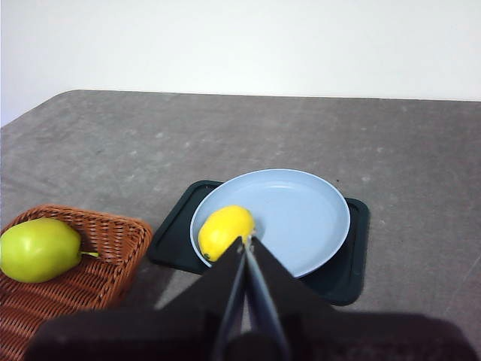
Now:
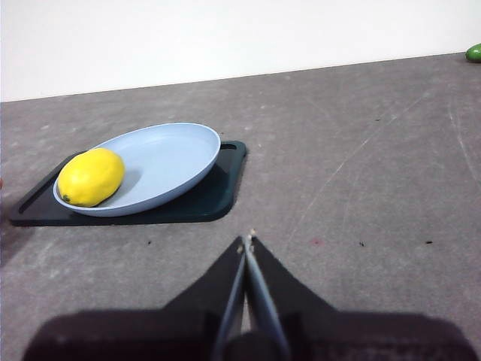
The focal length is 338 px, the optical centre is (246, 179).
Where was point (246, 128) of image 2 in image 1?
[363, 179]
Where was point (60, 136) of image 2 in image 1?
[175, 151]
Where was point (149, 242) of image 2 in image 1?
hidden
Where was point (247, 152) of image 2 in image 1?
[369, 216]
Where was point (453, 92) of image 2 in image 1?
out of view
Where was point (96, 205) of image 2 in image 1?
hidden
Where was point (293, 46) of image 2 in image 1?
[415, 74]
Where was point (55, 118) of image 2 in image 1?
[167, 124]
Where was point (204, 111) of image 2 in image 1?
[315, 144]
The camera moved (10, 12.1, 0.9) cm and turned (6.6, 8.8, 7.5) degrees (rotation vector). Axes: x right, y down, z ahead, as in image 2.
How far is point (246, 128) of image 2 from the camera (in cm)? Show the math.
Same point in image 1: (363, 179)
Lens distortion: small
With the camera's turn undone = (363, 179) rotated by (-6.6, -8.8, -7.5) degrees = (309, 206)
Parallax in y = 206 − 128 = 78 px
Pixels from centre = 206 − 179 = 27 px
Depth = (focal length × move down − pixels from centre × move ahead) ÷ parallax = (338 × 12.1 − 27 × 0.9) ÷ 78 = (4089.8 − 24.3) ÷ 78 = 4065.5 ÷ 78 = 52.1 cm
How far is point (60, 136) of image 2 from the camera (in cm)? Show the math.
Same point in image 1: (175, 151)
Lens distortion: small
With the camera's turn undone = (175, 151) rotated by (-6.6, -8.8, -7.5) degrees = (118, 203)
Parallax in y = 203 − 136 = 67 px
Pixels from centre = 203 − 179 = 24 px
Depth = (focal length × move down − pixels from centre × move ahead) ÷ parallax = (338 × 12.1 − 24 × 0.9) ÷ 67 = (4089.8 − 21.6) ÷ 67 = 4068.2 ÷ 67 = 60.7 cm
